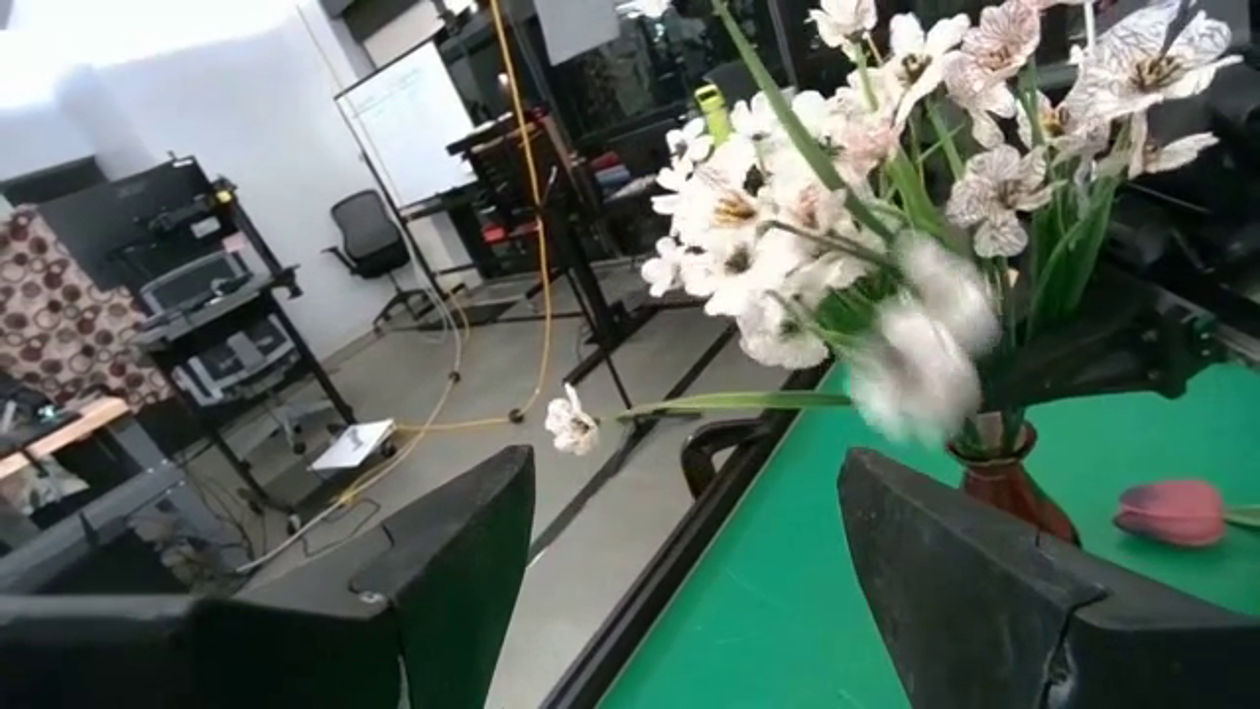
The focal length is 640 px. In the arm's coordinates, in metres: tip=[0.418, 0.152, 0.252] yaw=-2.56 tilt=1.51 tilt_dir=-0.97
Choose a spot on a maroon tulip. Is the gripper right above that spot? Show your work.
Maroon tulip: pixel (1170, 513)
Where the gripper would land: below the image
Gap right in the image ≈ 0.216 m
Gap up in the image ≈ 0.199 m
Image right, in the arm's axes = (cos(yaw), sin(yaw)) = (cos(-2.56), sin(-2.56)) = (-0.836, -0.549)
Image up, in the arm's axes = (-sin(yaw), cos(yaw)) = (0.549, -0.836)
Move = gap right × image right + gap up × image up = 0.216 × (-0.836, -0.549) + 0.199 × (0.549, -0.836) = (-0.071, -0.285) m
Target = tip + move = (0.418, 0.152) + (-0.071, -0.285) = (0.347, -0.133) m
Distance to move = √((-0.071)² + (-0.285)²) = 0.294 m
Lined up (within 0.02 m)? 0.294 ≥ 0.02, so no
